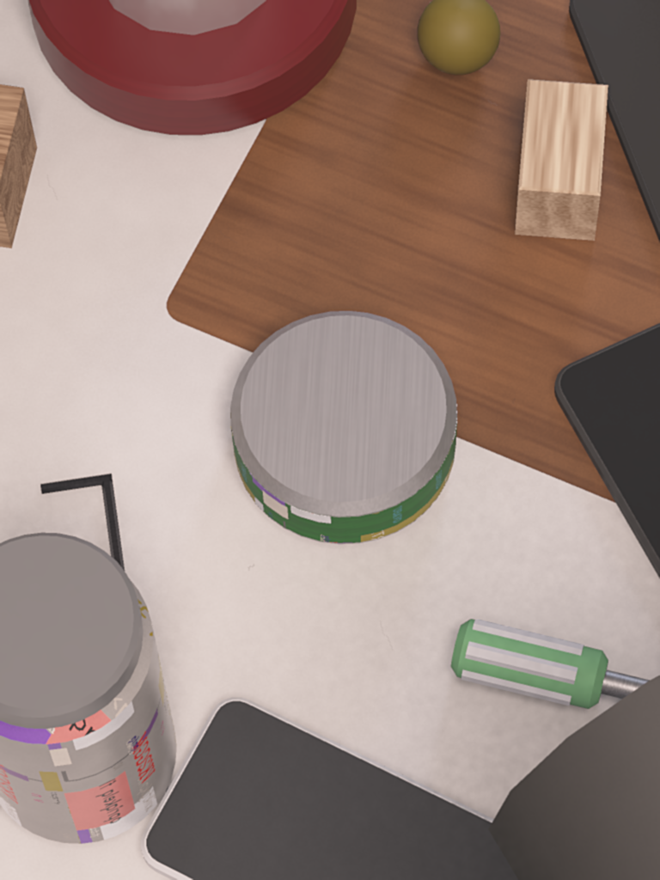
Prompt: does the can at (x=344, y=427) sit further than 2 meters away from the lens
Return JSON.
Response: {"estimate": false}

Prompt: How far from the camera would you say the block at (x=561, y=160) is (meters)? Return JSON.
Response: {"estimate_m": 1.127}

Prompt: From this vantage point, how far off is the spot at pixel (x=154, y=259) (meters)? Return JSON.
Response: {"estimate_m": 1.156}

Prompt: What distance separates the screwdriver at (x=536, y=665) from the camera (meters)? Return JSON.
Response: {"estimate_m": 1.057}

Prompt: The spot at pixel (x=154, y=259) and the block at (x=561, y=160): distance (meters)? Return JSON.
Response: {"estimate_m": 0.166}

